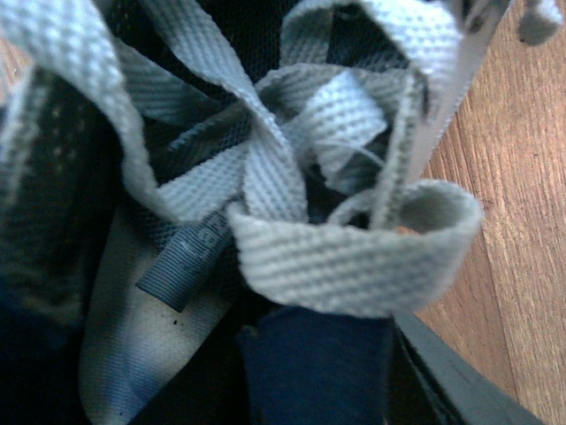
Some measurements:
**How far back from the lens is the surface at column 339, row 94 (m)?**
Somewhere near 0.062 meters.

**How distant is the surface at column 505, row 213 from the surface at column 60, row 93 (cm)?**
13.6 centimeters or so.

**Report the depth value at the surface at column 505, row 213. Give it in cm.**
About 12.5 centimeters.

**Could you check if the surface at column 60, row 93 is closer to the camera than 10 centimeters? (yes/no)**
yes

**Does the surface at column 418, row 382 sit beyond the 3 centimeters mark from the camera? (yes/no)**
yes

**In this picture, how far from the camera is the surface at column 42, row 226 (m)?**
Depth: 0.068 meters.

